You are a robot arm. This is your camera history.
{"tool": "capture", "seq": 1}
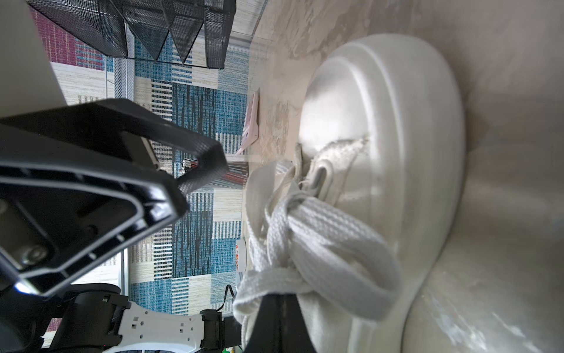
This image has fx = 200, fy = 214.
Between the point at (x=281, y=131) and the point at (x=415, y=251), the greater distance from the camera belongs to the point at (x=281, y=131).
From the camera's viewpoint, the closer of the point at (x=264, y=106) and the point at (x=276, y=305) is the point at (x=276, y=305).
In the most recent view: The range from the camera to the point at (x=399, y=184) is 7.6 cm.
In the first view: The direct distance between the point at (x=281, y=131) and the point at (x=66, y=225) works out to 26.8 cm.
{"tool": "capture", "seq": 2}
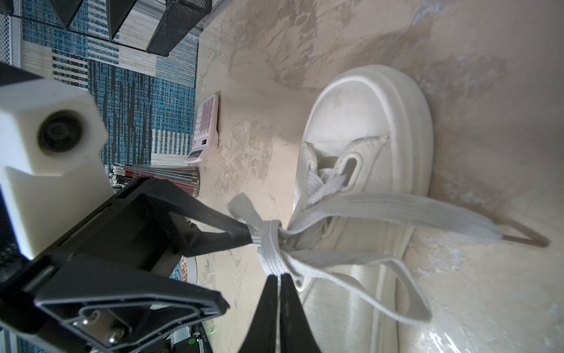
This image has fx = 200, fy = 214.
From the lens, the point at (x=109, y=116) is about 54.2 cm away.
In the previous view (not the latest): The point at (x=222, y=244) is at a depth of 80.9 cm.
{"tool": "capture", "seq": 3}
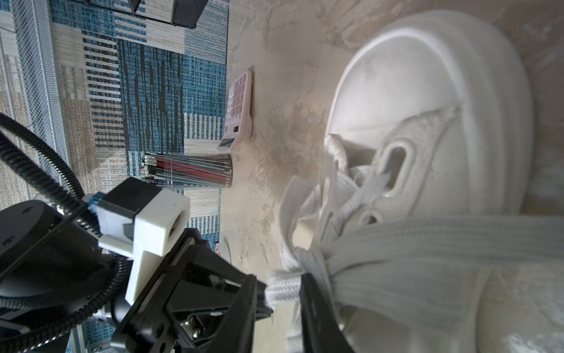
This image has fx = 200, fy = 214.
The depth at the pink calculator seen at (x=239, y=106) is 36.8 cm.
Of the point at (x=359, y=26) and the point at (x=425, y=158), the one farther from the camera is the point at (x=359, y=26).
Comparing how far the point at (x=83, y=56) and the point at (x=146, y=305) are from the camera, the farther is the point at (x=83, y=56).
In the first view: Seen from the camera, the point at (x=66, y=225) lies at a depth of 8.5 cm.
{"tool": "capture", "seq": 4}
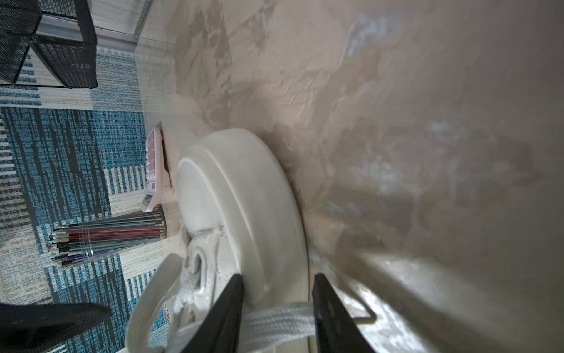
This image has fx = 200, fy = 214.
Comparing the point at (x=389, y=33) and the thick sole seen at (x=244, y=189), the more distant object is the thick sole seen at (x=244, y=189).
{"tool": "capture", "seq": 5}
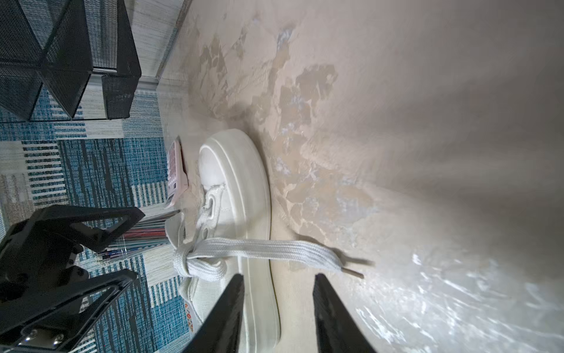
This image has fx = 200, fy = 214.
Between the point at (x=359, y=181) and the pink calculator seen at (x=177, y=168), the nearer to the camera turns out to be the point at (x=359, y=181).
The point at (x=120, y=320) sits 61.7 cm from the camera.
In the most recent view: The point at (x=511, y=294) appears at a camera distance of 8.4 cm.
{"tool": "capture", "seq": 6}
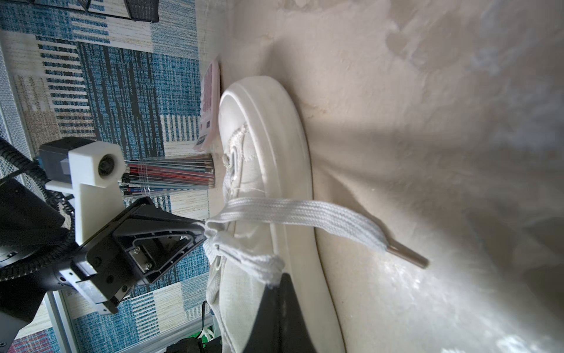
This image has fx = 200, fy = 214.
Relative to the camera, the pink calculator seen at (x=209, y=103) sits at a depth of 34.5 cm.
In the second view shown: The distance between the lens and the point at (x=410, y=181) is 11.5 cm.
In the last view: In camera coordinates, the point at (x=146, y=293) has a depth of 65.6 cm.
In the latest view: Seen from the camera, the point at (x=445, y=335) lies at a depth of 8.8 cm.
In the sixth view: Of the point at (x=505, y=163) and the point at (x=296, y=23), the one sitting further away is the point at (x=296, y=23).
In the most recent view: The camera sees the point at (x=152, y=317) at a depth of 68.5 cm.
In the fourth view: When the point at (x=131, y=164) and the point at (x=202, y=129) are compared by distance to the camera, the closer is the point at (x=202, y=129).
